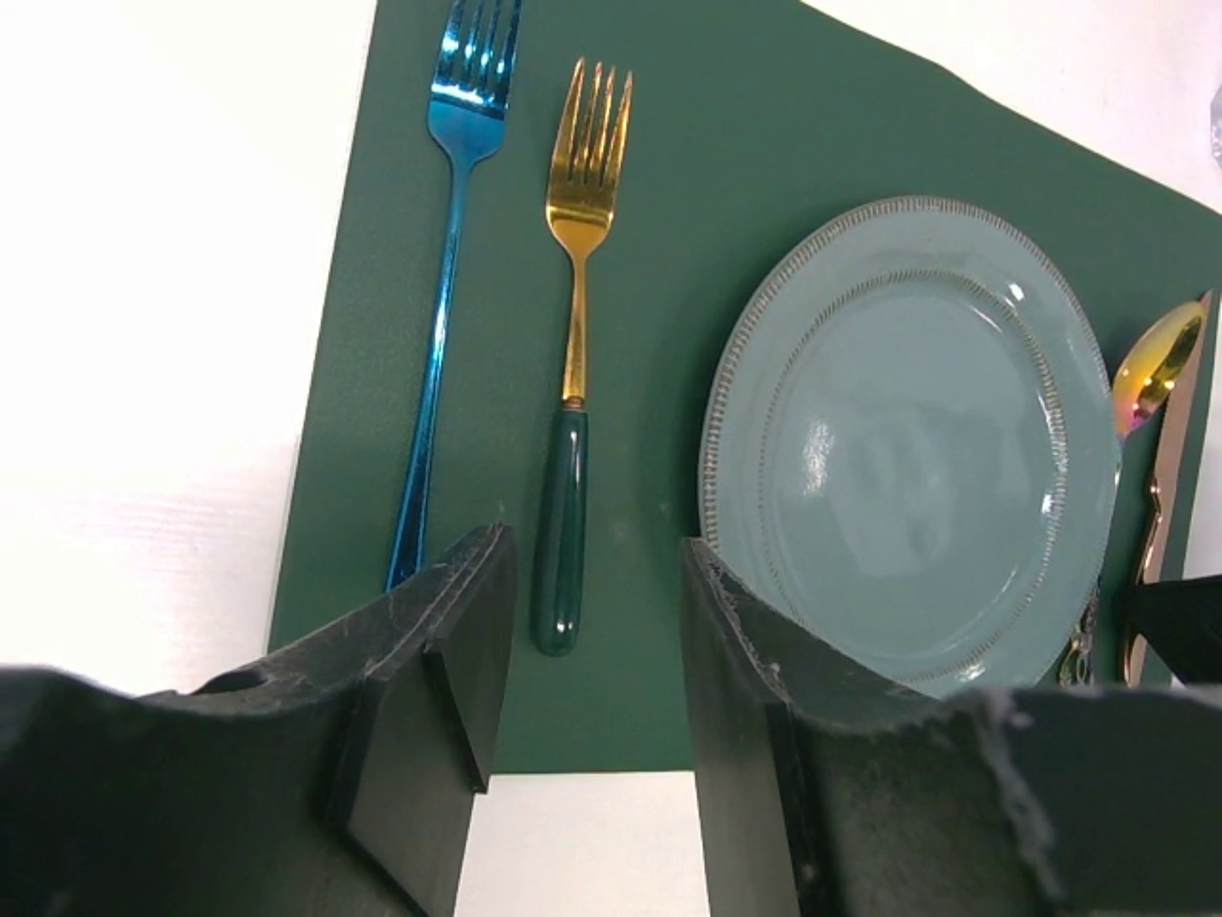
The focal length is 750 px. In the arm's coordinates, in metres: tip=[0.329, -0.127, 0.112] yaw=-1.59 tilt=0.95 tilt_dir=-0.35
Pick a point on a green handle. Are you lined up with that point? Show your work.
Green handle: pixel (562, 526)
Where the gripper would land if lowered straight down: (477, 509)
Gap right in the image ≈ 0.027 m
Gap up in the image ≈ -0.005 m
Image right, in the arm's axes = (cos(yaw), sin(yaw)) = (cos(-1.59), sin(-1.59)) = (-0.019, -1.000)
Image up, in the arm's axes = (-sin(yaw), cos(yaw)) = (1.000, -0.019)
Move = gap right · image right + gap up · image up = 0.027 · (-0.019, -1.000) + (-0.005) · (1.000, -0.019) = (-0.006, -0.027) m
Target = tip + move = (0.329, -0.127) + (-0.006, -0.027) = (0.323, -0.154) m
Distance to move = √((-0.006)² + (-0.027)²) = 0.028 m
Lined up (within 0.02 m)? 0.028 ≥ 0.02, so no
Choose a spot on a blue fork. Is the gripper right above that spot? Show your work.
Blue fork: pixel (468, 96)
Where the gripper would land if lowered straight down: (477, 509)
Gap right in the image ≈ -0.005 m
Gap up in the image ≈ 0.129 m
Image right, in the arm's axes = (cos(yaw), sin(yaw)) = (cos(-1.59), sin(-1.59)) = (-0.019, -1.000)
Image up, in the arm's axes = (-sin(yaw), cos(yaw)) = (1.000, -0.019)
Move = gap right · image right + gap up · image up = -0.005 · (-0.019, -1.000) + 0.129 · (1.000, -0.019) = (0.129, 0.003) m
Target = tip + move = (0.329, -0.127) + (0.129, 0.003) = (0.458, -0.124) m
Distance to move = √(0.129² + 0.003²) = 0.129 m
Lined up (within 0.02 m)? 0.129 ≥ 0.02, so no
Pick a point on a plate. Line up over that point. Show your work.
Plate: pixel (909, 457)
Where the gripper would land if lowered straight down: (477, 509)
Gap right in the image ≈ 0.179 m
Gap up in the image ≈ 0.018 m
Image right, in the arm's axes = (cos(yaw), sin(yaw)) = (cos(-1.59), sin(-1.59)) = (-0.019, -1.000)
Image up, in the arm's axes = (-sin(yaw), cos(yaw)) = (1.000, -0.019)
Move = gap right · image right + gap up · image up = 0.179 · (-0.019, -1.000) + 0.018 · (1.000, -0.019) = (0.015, -0.179) m
Target = tip + move = (0.329, -0.127) + (0.015, -0.179) = (0.344, -0.306) m
Distance to move = √(0.015² + (-0.179)²) = 0.180 m
Lined up to begin with (within 0.02 m)? 0.180 ≥ 0.02, so no
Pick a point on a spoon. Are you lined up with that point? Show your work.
Spoon: pixel (1142, 383)
Where the gripper would land if lowered straight down: (477, 509)
Gap right in the image ≈ 0.319 m
Gap up in the image ≈ 0.055 m
Image right, in the arm's axes = (cos(yaw), sin(yaw)) = (cos(-1.59), sin(-1.59)) = (-0.019, -1.000)
Image up, in the arm's axes = (-sin(yaw), cos(yaw)) = (1.000, -0.019)
Move = gap right · image right + gap up · image up = 0.319 · (-0.019, -1.000) + 0.055 · (1.000, -0.019) = (0.049, -0.320) m
Target = tip + move = (0.329, -0.127) + (0.049, -0.320) = (0.378, -0.447) m
Distance to move = √(0.049² + (-0.320)²) = 0.324 m
Lined up (within 0.02 m)? 0.324 ≥ 0.02, so no
